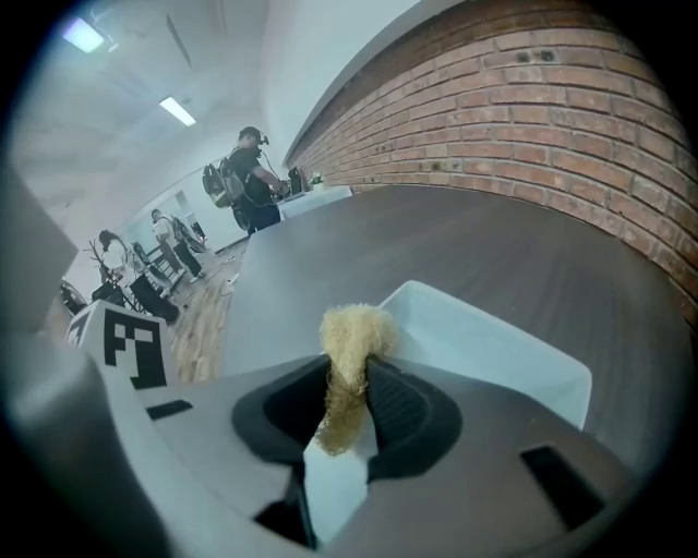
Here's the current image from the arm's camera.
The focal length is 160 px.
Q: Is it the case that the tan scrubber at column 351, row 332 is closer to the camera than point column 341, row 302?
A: Yes
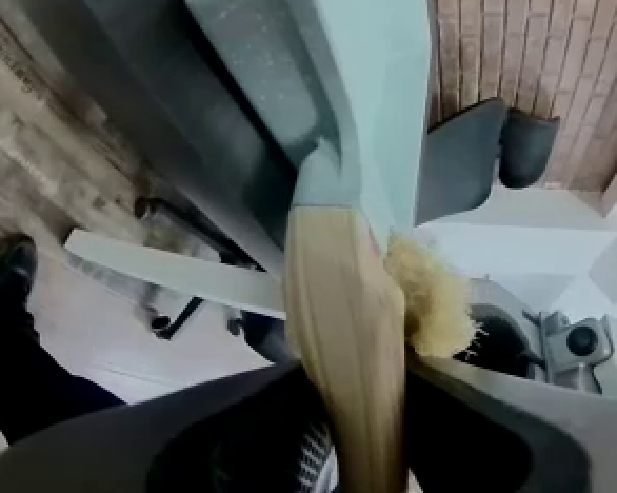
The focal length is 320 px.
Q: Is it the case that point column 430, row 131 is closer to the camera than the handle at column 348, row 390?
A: No
